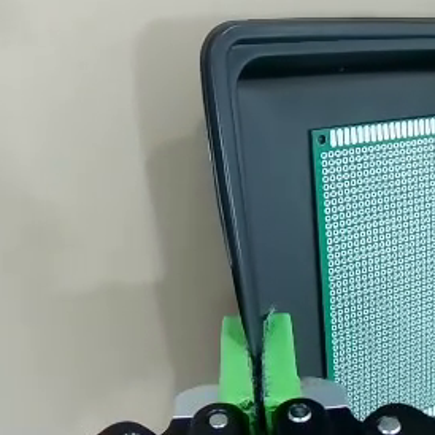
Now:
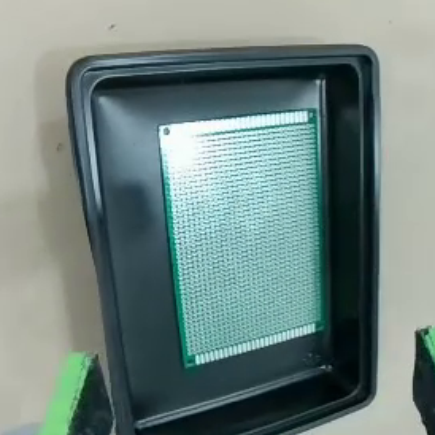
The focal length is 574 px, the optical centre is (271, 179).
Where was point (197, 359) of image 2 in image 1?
out of view
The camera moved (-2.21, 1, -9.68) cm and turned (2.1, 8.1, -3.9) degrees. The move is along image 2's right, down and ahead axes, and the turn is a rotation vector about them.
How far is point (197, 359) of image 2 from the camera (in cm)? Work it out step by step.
In image 1: out of view, so can't triangulate
Depth by eye ≈ 27.0 cm
